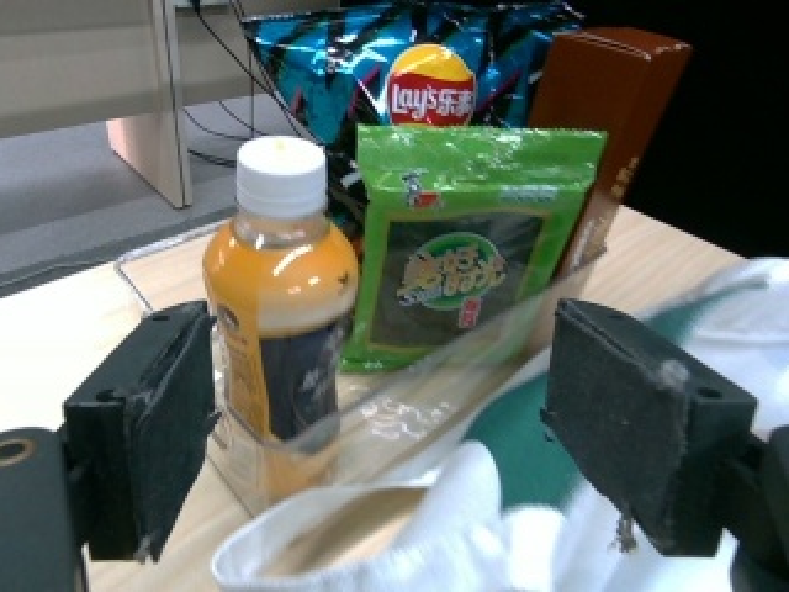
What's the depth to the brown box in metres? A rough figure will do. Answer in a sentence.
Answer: Looking through the camera, the brown box is about 0.24 m away.
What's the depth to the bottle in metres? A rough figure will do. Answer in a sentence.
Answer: Looking through the camera, the bottle is about 0.18 m away.
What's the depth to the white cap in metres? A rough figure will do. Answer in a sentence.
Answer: Looking through the camera, the white cap is about 0.17 m away.
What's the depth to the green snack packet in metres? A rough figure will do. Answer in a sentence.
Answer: Looking through the camera, the green snack packet is about 0.25 m away.
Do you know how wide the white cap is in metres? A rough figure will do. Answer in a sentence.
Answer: The span of the white cap from edge to edge is 0.03 m.
